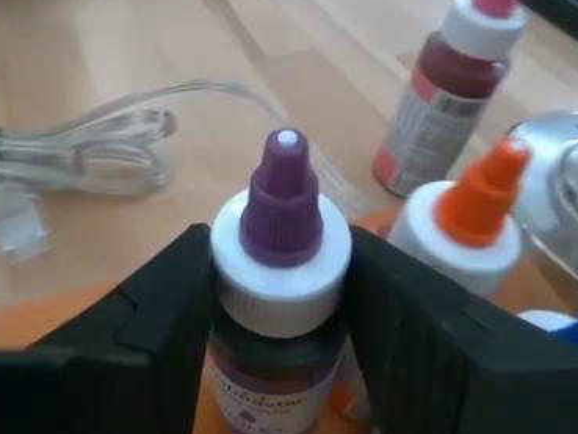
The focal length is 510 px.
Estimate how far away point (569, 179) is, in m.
0.21
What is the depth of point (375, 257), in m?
0.09
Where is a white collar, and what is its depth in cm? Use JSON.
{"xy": [279, 303], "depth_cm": 8.9}
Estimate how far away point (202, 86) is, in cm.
29.6
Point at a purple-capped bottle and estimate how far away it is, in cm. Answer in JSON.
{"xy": [279, 231], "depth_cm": 8.7}
